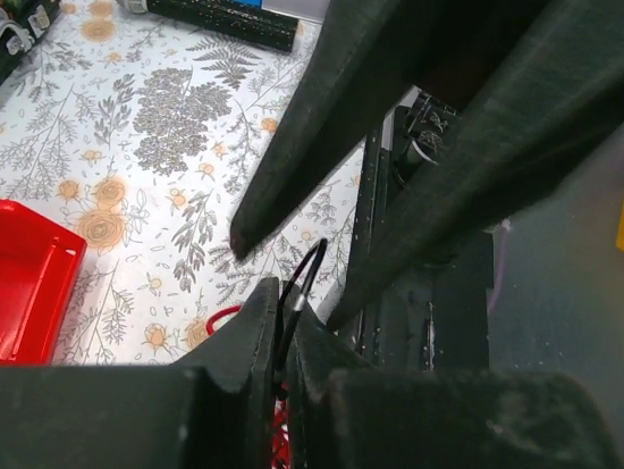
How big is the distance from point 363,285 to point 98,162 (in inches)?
16.79

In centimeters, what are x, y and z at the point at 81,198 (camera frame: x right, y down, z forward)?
(-22.2, -3.5, 41.3)

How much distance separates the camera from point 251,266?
0.41 metres

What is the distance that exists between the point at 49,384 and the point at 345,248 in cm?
41.3

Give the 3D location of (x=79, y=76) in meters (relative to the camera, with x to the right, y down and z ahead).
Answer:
(-0.262, -0.178, 0.485)

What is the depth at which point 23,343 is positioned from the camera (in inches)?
11.90

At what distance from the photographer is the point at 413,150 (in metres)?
0.45

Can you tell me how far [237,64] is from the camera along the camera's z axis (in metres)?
0.54

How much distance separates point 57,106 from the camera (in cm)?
46.0

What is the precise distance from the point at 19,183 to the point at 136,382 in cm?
46.6

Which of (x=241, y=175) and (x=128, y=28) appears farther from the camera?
(x=128, y=28)

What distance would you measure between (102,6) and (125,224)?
1.064 feet

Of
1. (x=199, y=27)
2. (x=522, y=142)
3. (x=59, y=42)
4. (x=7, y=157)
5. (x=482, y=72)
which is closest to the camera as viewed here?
(x=522, y=142)

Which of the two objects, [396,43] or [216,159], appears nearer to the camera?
[396,43]

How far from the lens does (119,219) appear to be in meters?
0.41

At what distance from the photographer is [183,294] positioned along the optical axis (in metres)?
0.39

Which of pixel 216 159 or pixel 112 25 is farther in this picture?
pixel 112 25

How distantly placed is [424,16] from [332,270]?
0.34 m

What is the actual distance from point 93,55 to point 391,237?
1.787 ft

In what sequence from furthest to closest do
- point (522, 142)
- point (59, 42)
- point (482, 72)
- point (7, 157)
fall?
point (59, 42) > point (7, 157) > point (482, 72) > point (522, 142)

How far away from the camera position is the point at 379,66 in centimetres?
9.1

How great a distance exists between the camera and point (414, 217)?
3.14 inches

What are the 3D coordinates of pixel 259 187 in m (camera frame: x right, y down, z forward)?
(-0.011, -0.009, 0.089)
